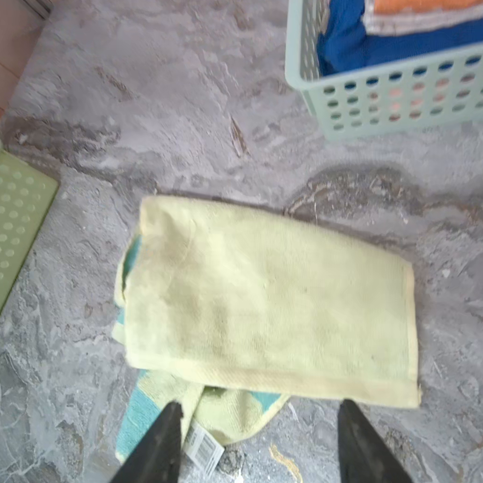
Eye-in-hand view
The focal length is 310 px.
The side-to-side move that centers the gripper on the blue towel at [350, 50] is 8 cm to the right.
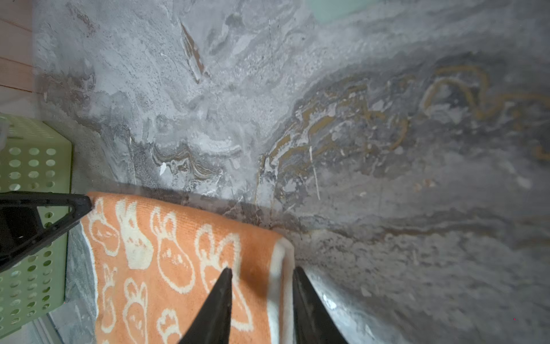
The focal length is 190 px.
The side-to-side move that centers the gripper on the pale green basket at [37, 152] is 29 cm to the left.
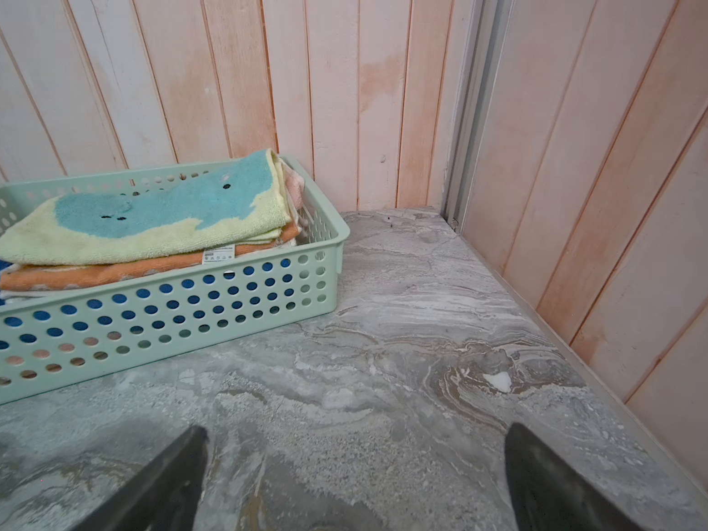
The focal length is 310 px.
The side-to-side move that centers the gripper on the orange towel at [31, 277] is 27 cm to the left.
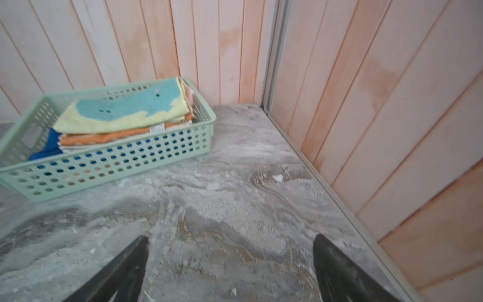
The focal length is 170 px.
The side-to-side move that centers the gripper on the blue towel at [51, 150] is 32 cm to the left.
